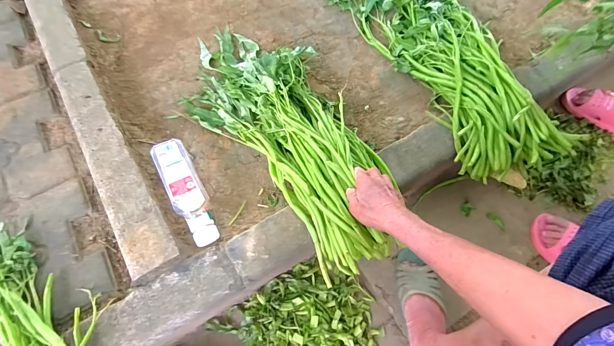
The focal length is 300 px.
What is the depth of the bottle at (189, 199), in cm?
54.7
